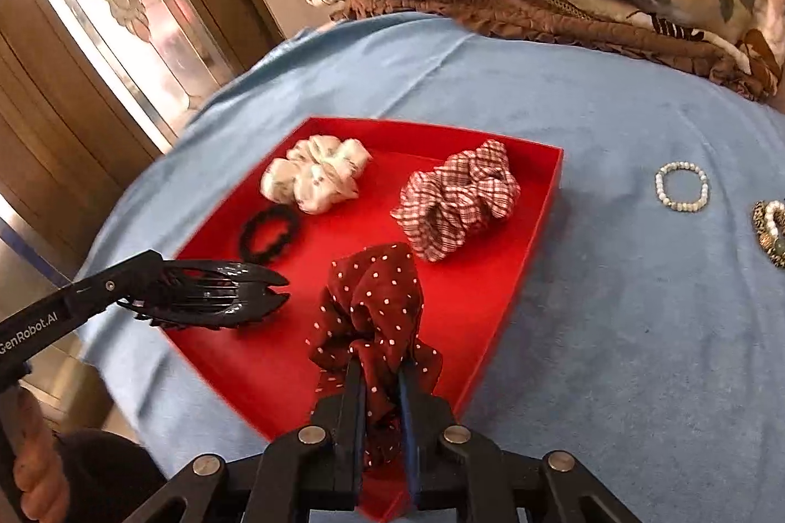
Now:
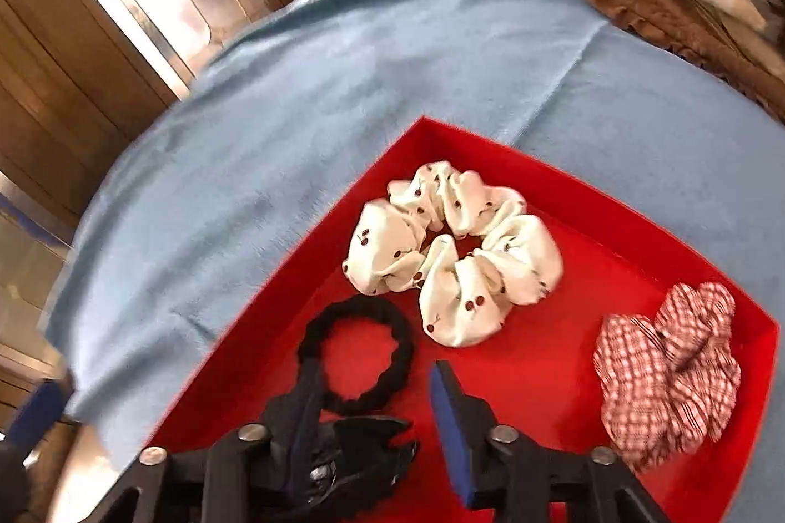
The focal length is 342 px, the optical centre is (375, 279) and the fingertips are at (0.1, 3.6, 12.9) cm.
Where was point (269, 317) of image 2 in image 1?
[219, 230]
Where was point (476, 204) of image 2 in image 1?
[328, 145]
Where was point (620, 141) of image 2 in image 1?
[455, 105]
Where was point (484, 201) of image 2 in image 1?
[334, 144]
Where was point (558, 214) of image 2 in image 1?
[391, 148]
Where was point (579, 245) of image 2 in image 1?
[404, 159]
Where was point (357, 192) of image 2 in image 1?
[269, 158]
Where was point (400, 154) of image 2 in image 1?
[295, 138]
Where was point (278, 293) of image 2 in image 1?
[224, 215]
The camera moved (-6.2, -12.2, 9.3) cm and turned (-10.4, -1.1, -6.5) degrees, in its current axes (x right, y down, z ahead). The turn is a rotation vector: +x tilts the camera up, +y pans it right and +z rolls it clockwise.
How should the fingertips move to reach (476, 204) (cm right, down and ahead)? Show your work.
In image 1: (328, 145)
Lens distortion: too large to triangulate
Estimated depth ≈ 14.1 cm
Right of the camera ≈ 4.4 cm
Down from the camera ≈ -3.2 cm
Offset = (right, down, depth) − fingertips = (4.4, -3.2, 14.1) − (0.1, 3.6, 12.9) = (4.3, -6.8, 1.2) cm
If I closed now, would that point be between the fingertips? no
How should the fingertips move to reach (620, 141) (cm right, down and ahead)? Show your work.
In image 1: (455, 105)
Lens distortion: too large to triangulate
Estimated depth ≈ 17.5 cm
Right of the camera ≈ 16.8 cm
Down from the camera ≈ -9.4 cm
Offset = (right, down, depth) − fingertips = (16.8, -9.4, 17.5) − (0.1, 3.6, 12.9) = (16.7, -13.0, 4.6) cm
If I closed now, would that point be between the fingertips? no
